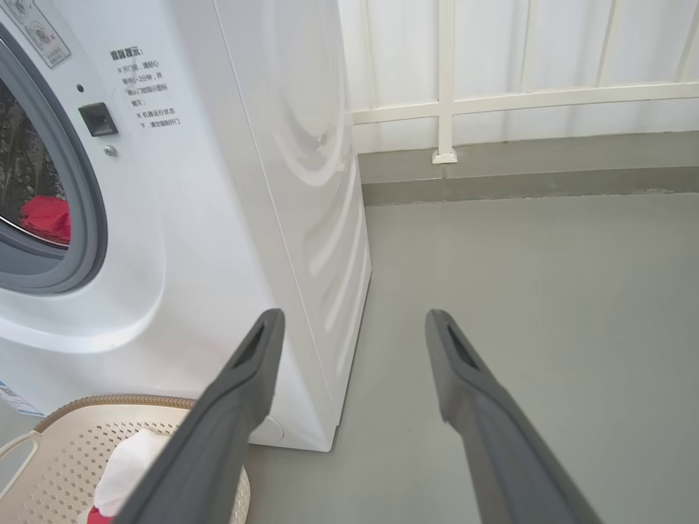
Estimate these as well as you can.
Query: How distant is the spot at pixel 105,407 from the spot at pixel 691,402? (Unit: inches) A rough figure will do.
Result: Approximately 33 inches.
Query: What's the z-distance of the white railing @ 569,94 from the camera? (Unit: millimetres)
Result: Depth: 1077 millimetres.
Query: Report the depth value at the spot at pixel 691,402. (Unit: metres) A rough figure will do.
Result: I'd say 0.49 metres.
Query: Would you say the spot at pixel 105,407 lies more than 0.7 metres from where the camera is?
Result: No.
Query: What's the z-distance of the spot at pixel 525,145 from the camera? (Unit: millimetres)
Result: It's about 1241 millimetres away.
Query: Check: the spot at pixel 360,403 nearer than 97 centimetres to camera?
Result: Yes.
